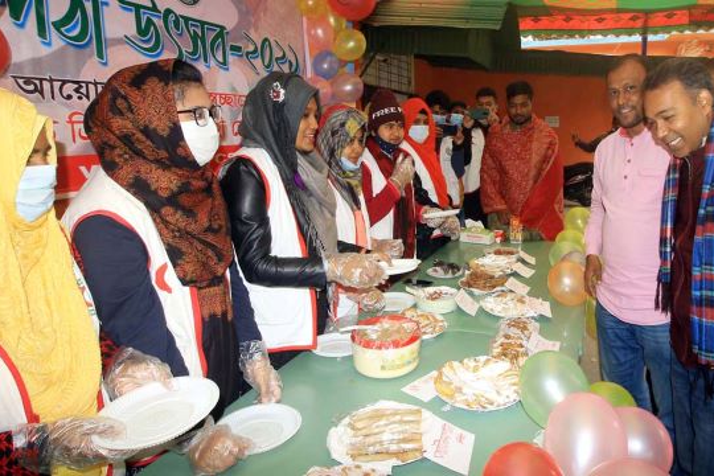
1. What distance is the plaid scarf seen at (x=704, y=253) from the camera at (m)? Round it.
1.5 m
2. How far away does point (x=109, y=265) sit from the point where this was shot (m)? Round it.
1.3 m
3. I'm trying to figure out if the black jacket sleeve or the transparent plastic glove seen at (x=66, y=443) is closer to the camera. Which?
the transparent plastic glove
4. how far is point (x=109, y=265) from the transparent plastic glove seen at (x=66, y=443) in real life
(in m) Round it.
0.4 m
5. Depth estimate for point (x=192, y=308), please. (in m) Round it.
1.4 m
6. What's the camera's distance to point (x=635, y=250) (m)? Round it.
1.8 m
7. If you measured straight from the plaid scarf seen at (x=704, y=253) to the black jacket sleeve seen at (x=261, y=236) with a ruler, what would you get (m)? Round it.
1.2 m
